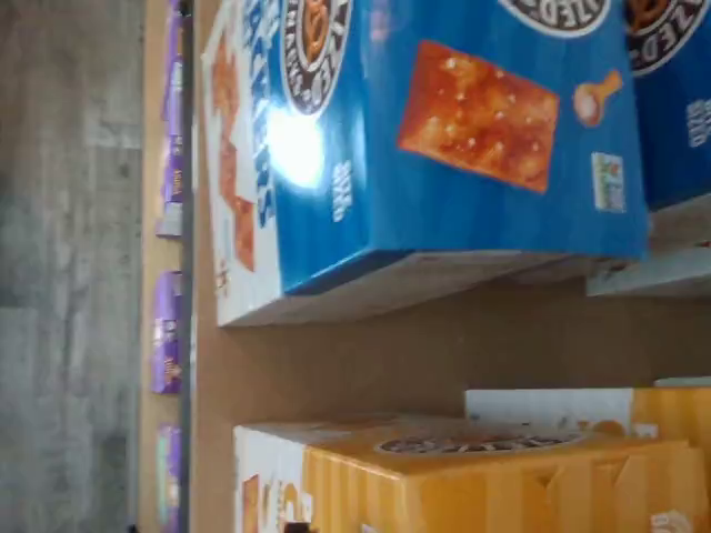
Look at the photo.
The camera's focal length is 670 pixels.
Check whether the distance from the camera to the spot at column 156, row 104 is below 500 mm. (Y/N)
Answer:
N
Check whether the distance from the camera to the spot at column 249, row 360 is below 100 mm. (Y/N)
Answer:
N
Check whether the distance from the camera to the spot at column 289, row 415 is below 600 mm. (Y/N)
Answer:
Y
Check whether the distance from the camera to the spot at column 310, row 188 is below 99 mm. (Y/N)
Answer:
N
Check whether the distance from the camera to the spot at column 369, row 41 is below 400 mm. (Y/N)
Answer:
Y
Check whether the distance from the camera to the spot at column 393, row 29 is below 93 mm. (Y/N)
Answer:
N
